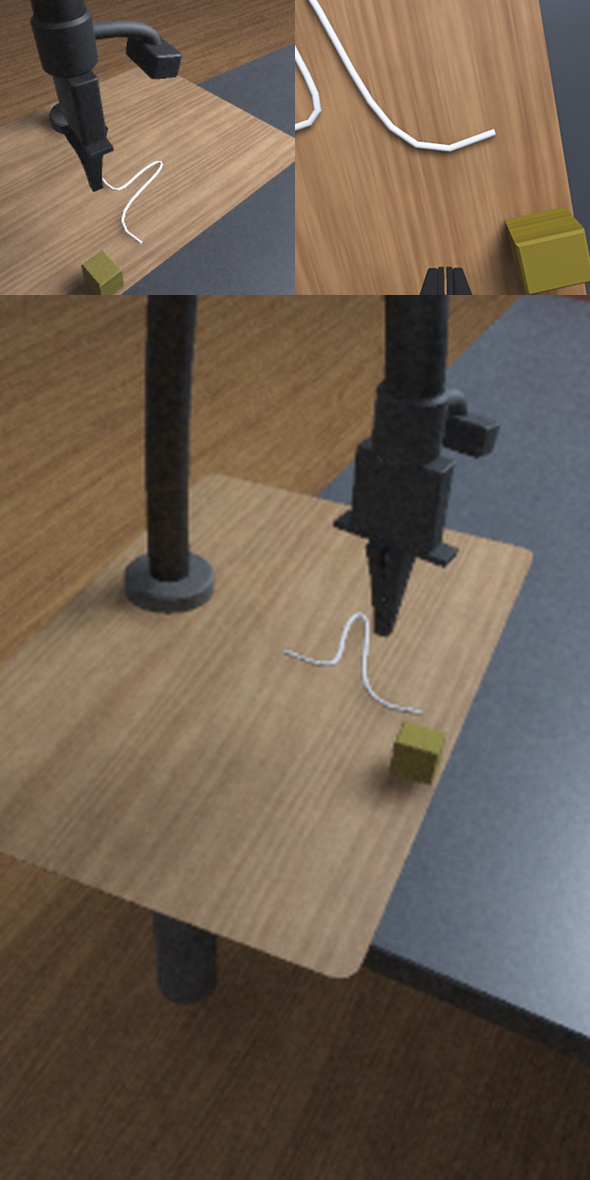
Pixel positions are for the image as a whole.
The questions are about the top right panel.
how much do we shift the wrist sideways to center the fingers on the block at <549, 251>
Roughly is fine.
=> 0.05 m to the right
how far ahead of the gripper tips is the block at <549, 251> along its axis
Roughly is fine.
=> about 0.06 m
